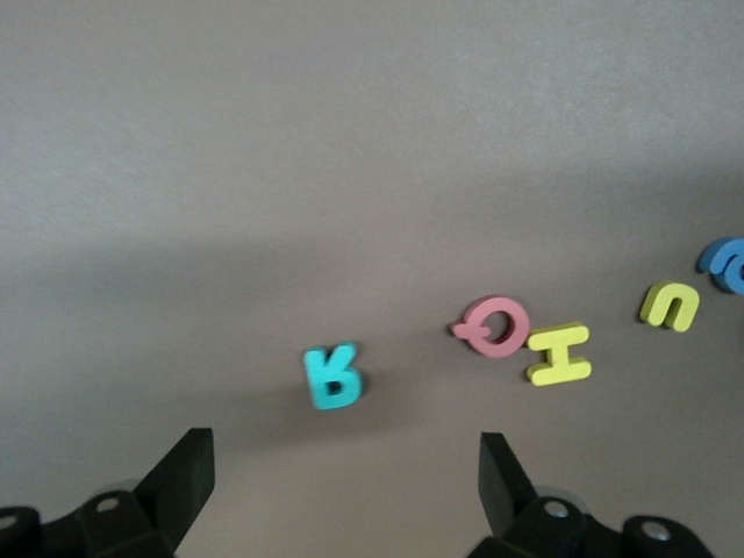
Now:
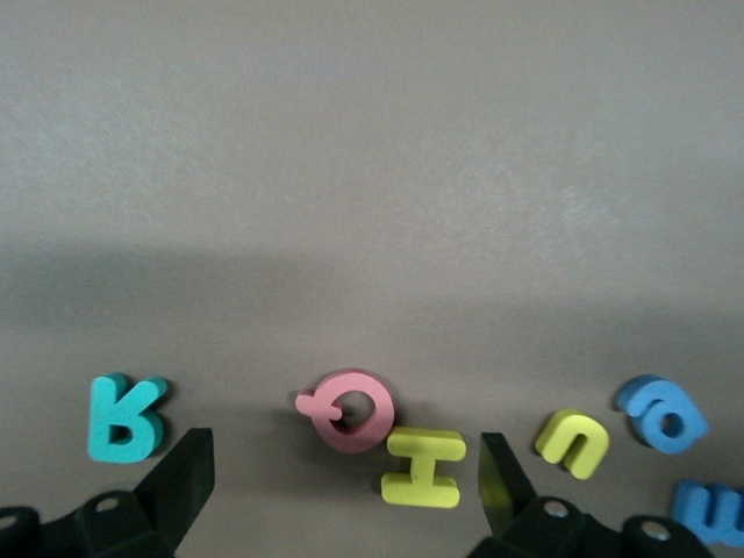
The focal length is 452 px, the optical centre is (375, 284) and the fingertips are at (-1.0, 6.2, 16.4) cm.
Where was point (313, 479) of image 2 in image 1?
[479, 383]
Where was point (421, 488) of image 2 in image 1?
[561, 369]
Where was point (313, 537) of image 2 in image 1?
[489, 424]
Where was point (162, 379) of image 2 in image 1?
[351, 341]
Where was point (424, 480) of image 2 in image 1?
[562, 362]
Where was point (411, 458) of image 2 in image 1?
[548, 349]
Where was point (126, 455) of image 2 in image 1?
[341, 401]
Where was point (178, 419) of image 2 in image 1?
[370, 367]
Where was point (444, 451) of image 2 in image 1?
[572, 338]
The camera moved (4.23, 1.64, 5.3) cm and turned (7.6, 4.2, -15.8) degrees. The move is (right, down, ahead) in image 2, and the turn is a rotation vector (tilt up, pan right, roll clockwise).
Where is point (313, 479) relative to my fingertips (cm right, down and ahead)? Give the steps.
Match in image 1: (479, 383)
Lens distortion: small
Corrected for the turn = (479, 383) rotated by (-7.6, -4.2, 15.8) degrees = (409, 467)
Disparity in x = 409 − 313 = 96 px
Pixels from centre = 409 − 375 = 34 px
Depth = (focal length × move right − pixels from centre × move ahead) / disparity = (452 × 4.23 − 34 × 5.3) / 96 = (1911.96 − 180.2) / 96 = 1731.76 / 96 = 18.0 cm
Right of the camera = (x − centre x) × depth / focal length = (313 − 375) × 18.0 / 452 = -2.5 cm
Down from the camera = (y − centre y) × depth / focal length = (479 − 284) × 18.0 / 452 = 7.8 cm
Offset = (right, down, depth) − fingertips = (-2.5, 7.8, 18.0) − (-1.0, 6.2, 16.4) = (-1.5, 1.6, 1.6) cm
If I closed now, would that point be between the fingertips? maybe
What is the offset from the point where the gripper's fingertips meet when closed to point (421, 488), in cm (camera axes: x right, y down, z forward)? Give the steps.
Match in image 1: (561, 369)
Lens distortion: small
Corrected for the turn = (561, 369) rotated by (-7.6, -4.2, 15.8) degrees = (492, 474)
Disparity in x = 492 − 421 = 71 px
Pixels from centre = 492 − 375 = 117 px
Depth = (focal length × move right − pixels from centre × move ahead) / disparity = (452 × 4.23 − 117 × 5.3) / 71 = (1911.96 − 620.1) / 71 = 1291.86 / 71 = 18.2 cm
Right of the camera = (x − centre x) × depth / focal length = (421 − 375) × 18.2 / 452 = 1.9 cm
Down from the camera = (y − centre y) × depth / focal length = (488 − 284) × 18.2 / 452 = 8.2 cm
Offset = (right, down, depth) − fingertips = (1.9, 8.2, 18.2) − (-1.0, 6.2, 16.4) = (2.9, 2.0, 1.8) cm
If I closed now, would that point be between the fingertips? no
